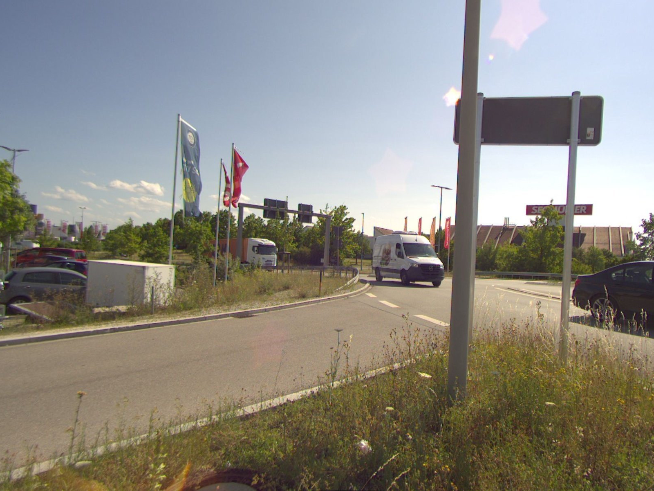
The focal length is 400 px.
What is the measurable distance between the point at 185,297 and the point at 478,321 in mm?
7767

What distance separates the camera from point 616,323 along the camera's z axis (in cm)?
840

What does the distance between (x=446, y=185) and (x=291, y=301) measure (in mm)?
7902

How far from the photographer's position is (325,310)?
388 inches

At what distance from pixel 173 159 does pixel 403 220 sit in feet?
143

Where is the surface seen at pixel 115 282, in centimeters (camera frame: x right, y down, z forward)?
(-718, 120, 1404)

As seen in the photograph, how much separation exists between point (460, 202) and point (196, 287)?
10.4 m

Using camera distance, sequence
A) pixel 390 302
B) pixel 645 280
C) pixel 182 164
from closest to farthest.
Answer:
pixel 645 280 → pixel 390 302 → pixel 182 164

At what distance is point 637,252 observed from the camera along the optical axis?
5185 cm

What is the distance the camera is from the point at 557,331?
733 centimetres

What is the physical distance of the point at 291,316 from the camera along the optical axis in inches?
347

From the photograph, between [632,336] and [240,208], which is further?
[240,208]

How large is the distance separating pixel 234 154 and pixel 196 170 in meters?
3.42

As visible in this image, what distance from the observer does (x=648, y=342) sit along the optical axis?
6582 millimetres

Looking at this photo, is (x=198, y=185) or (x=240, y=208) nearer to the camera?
(x=198, y=185)

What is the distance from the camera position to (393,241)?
2188cm

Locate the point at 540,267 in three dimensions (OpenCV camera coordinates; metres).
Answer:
(26.72, 2.69, 49.15)

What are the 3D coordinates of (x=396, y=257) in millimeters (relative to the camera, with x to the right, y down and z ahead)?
(3572, 572, 20633)

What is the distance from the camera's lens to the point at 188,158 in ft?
59.9

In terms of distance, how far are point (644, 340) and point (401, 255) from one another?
45.0ft

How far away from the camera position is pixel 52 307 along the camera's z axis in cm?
1032

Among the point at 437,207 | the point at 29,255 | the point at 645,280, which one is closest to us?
the point at 645,280

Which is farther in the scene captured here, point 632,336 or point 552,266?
point 552,266
